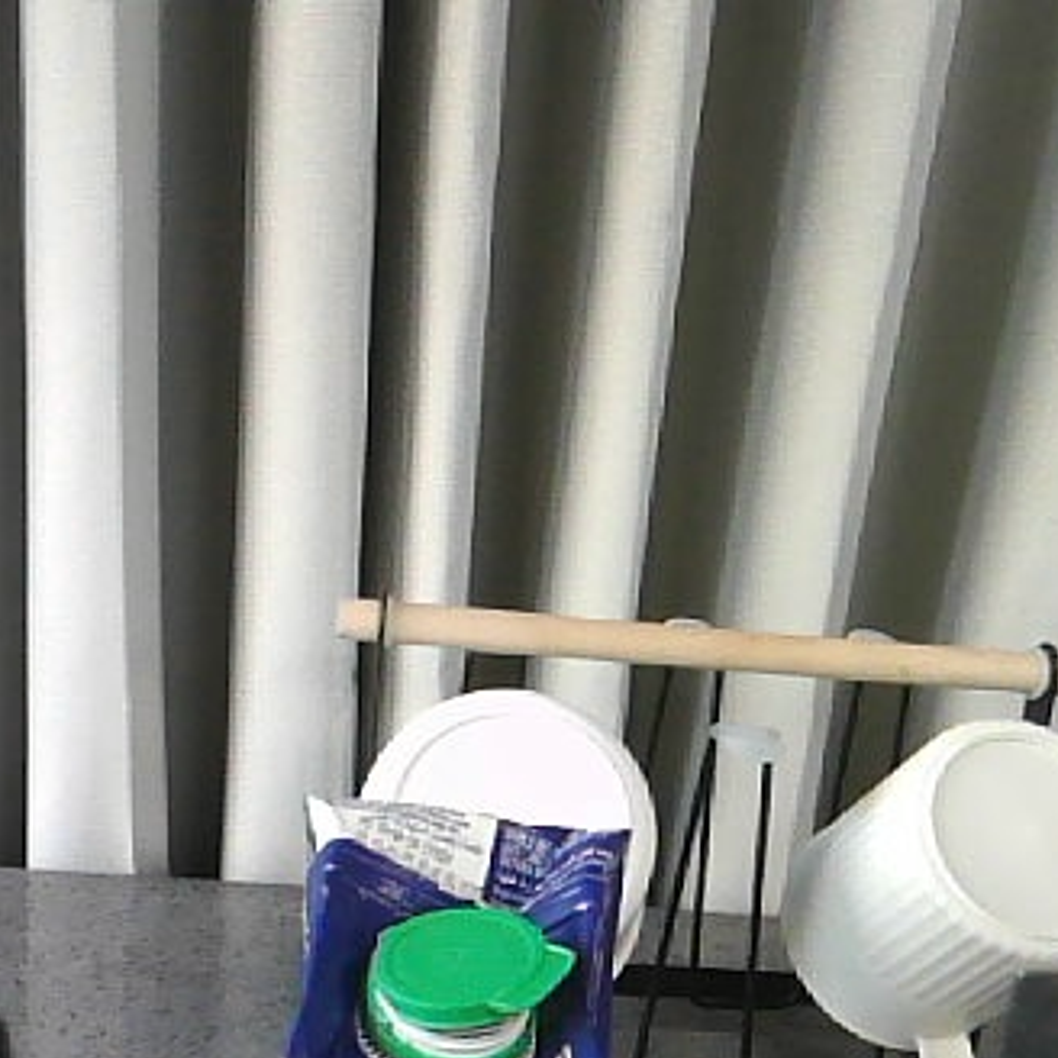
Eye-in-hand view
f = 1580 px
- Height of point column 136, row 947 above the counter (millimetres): 0
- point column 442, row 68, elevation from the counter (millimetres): 338
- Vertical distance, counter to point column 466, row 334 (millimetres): 246
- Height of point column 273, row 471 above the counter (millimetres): 186
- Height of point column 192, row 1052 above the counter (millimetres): 0
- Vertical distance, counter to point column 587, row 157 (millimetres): 313
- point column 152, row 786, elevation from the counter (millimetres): 42
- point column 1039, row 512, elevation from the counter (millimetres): 196
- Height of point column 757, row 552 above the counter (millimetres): 166
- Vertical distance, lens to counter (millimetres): 331
